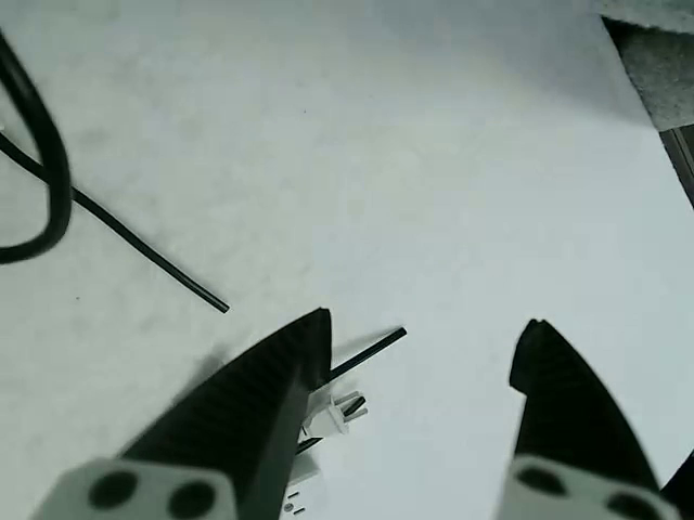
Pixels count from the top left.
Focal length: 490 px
Along the viewing direction, how far away is the point at [452, 417]?
Roughly 36.3 cm.

In this picture, how far from the camera is the point at [486, 390]?
About 37.2 cm.

Depth check: which is nearer the camera, the point at [549, 69] or the point at [174, 446]?
The closer one is the point at [174, 446].

Please tell me the depth of the point at [381, 336] as seen from the camera.
It's about 32.7 cm away.

Has the point at [139, 112] got more than 20 cm of space between it and the camera? Answer yes or no.
Yes

I'd like the distance from the camera to the point at [267, 355].
Depth: 11.4 cm.

What's the distance between the point at [486, 390] and the point at [452, 417]?
Roughly 3.4 cm.

Measure the point at [139, 112] to the point at [174, 446], straight line.
Somewhere around 20.8 cm.

